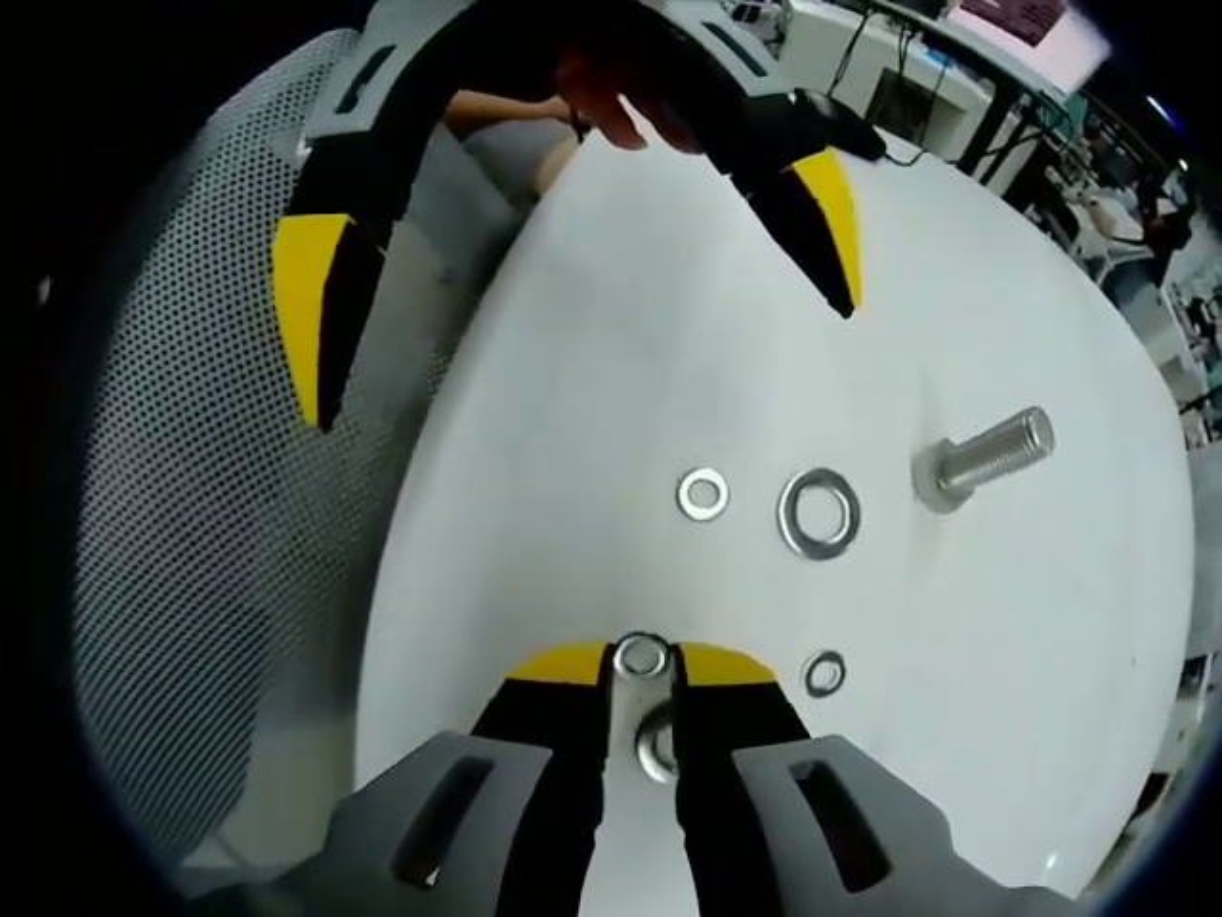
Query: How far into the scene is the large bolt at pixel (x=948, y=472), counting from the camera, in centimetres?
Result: Somewhere near 12.6 centimetres.
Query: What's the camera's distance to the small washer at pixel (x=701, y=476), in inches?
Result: Somewhere near 5.7 inches.
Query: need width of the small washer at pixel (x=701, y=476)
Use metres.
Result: Maybe 0.018 metres.
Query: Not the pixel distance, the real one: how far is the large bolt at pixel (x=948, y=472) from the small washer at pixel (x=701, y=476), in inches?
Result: ~4.1 inches
